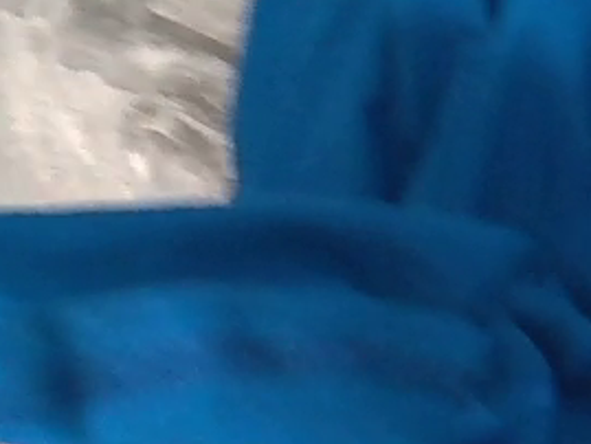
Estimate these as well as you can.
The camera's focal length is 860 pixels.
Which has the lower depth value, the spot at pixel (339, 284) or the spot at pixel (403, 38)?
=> The spot at pixel (339, 284)
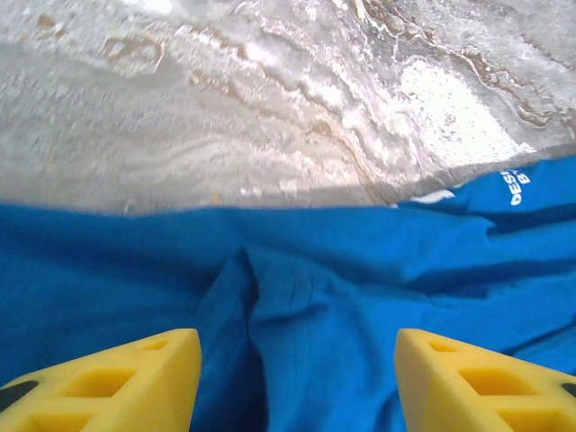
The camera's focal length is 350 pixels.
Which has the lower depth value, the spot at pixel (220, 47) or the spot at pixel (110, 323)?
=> The spot at pixel (110, 323)
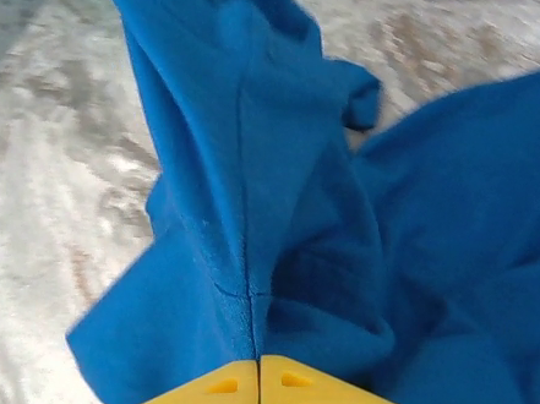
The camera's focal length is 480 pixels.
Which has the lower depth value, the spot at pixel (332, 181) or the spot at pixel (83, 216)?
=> The spot at pixel (332, 181)
